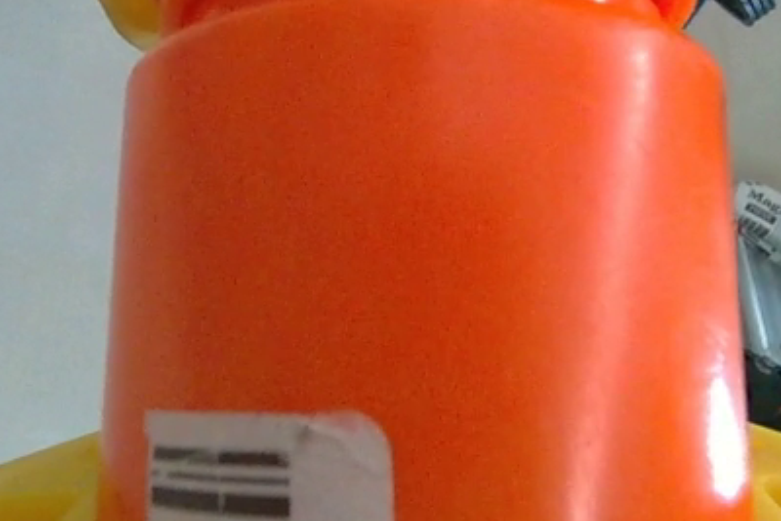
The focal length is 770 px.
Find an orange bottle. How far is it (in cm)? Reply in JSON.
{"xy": [430, 278], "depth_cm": 5.0}
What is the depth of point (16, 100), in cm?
45.7
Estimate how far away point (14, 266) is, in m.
0.38
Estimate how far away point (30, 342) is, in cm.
35.1
